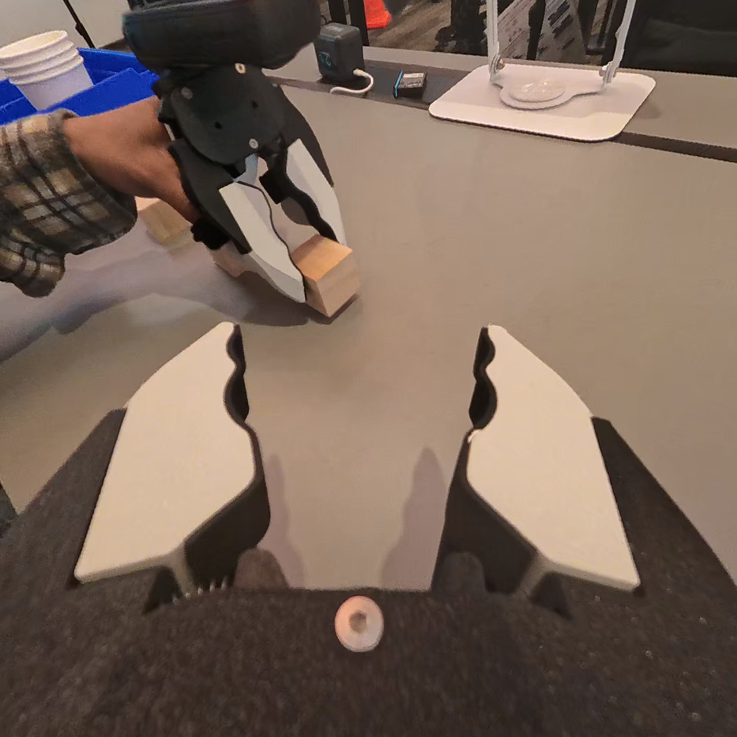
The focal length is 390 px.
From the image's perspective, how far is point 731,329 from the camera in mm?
257

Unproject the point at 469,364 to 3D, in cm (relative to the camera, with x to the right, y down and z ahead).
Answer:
(7.0, -0.4, 27.2)

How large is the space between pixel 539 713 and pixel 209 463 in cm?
6.1

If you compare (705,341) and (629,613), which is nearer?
(629,613)

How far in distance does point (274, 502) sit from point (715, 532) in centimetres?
22.8

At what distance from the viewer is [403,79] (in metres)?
0.540

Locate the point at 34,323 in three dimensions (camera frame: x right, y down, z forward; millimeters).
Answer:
(-317, -44, 366)

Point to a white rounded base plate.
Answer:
[543, 108]

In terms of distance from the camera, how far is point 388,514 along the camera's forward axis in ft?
0.734

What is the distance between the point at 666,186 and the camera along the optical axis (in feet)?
1.133

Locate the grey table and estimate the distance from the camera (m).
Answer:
(553, 290), 0.298 m

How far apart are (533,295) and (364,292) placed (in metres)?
0.132

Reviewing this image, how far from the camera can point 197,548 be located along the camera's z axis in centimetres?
6.3

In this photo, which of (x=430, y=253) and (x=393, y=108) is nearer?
(x=430, y=253)

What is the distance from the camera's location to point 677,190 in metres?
0.341

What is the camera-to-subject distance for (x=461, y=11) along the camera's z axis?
7.070ft

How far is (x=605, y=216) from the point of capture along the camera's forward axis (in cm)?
33.5

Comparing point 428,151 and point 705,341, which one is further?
point 428,151

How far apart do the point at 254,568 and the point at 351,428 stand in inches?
7.81
